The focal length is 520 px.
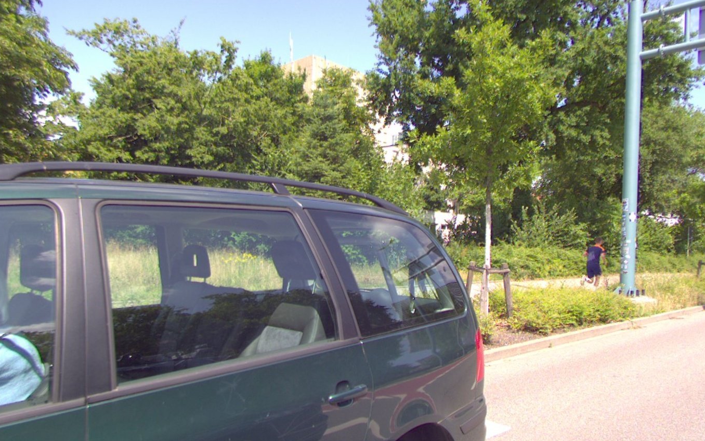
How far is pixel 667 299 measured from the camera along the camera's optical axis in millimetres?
13525

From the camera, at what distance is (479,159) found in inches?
358

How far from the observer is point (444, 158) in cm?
916

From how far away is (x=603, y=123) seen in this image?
2462cm

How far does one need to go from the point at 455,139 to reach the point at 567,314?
3.66 meters

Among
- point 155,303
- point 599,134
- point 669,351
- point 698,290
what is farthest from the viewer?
point 599,134

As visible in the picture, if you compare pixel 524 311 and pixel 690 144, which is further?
pixel 690 144

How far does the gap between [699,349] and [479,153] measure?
14.5 ft

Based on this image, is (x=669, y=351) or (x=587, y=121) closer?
(x=669, y=351)

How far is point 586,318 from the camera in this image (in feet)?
34.0

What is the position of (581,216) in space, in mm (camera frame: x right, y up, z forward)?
(11666, 142, 27620)

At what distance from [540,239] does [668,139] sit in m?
16.1

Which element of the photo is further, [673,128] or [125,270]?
[673,128]

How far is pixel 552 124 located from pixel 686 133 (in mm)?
15421

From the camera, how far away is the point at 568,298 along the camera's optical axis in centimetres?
1000

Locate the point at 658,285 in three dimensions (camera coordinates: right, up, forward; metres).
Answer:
(8.35, -1.73, 14.81)

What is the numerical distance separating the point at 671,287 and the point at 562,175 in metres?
27.7

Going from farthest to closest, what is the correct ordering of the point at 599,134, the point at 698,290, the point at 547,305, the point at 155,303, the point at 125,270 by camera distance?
1. the point at 599,134
2. the point at 698,290
3. the point at 547,305
4. the point at 155,303
5. the point at 125,270

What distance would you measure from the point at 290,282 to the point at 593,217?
2681cm

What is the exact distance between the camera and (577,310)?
32.5 feet

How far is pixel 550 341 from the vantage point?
8376 mm

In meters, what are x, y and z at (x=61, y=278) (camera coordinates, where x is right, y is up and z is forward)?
(-1.21, -0.23, 2.05)

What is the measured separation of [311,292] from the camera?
3.64 metres
